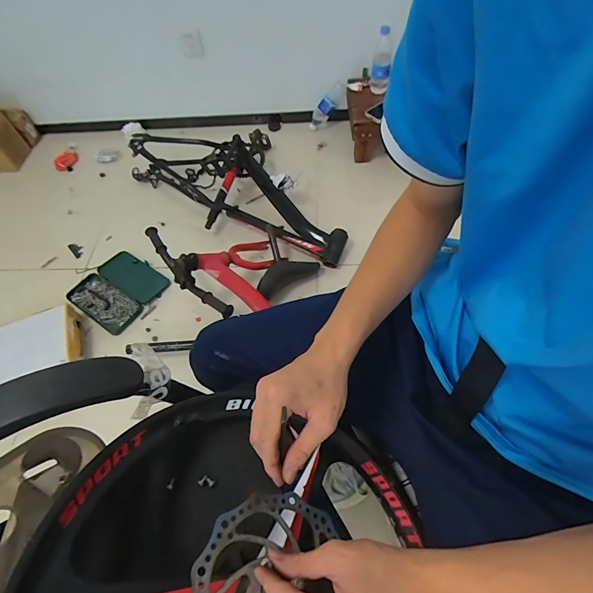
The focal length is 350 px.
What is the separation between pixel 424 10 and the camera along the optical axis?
0.24 metres

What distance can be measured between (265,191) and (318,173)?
10.74 inches

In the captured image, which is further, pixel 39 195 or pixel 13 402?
pixel 39 195

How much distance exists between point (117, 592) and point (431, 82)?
47.8 centimetres

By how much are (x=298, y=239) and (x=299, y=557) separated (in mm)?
964

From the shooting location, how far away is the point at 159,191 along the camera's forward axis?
1417 mm

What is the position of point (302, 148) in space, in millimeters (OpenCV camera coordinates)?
(24, -635, 1518)

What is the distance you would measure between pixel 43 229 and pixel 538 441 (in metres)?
1.53

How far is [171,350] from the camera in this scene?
98.8cm

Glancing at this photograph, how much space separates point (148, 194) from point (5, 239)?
52.4 centimetres

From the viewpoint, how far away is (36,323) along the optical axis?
100.8cm

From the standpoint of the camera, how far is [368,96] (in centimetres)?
132.1

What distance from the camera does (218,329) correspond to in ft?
1.88

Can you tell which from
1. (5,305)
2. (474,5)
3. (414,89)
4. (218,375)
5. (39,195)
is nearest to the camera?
(474,5)

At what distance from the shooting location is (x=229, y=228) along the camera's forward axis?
131.7 centimetres

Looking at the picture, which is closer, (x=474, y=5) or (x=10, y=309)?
(x=474, y=5)

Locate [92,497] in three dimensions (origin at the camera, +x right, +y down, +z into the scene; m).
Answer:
(-0.193, 0.191, 0.334)

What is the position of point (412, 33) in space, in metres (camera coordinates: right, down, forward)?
(0.085, -0.192, 0.259)

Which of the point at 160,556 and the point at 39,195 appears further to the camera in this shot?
the point at 39,195

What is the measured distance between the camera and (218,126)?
5.297 feet

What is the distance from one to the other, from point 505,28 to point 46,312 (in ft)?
3.92

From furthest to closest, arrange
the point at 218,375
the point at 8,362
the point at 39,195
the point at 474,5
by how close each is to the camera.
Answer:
the point at 39,195
the point at 8,362
the point at 218,375
the point at 474,5

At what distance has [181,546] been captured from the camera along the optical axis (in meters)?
0.41
